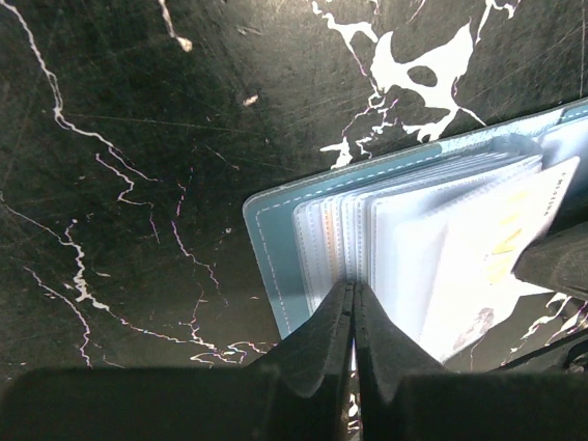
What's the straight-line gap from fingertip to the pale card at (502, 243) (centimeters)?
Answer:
Roughly 5.5 centimeters.
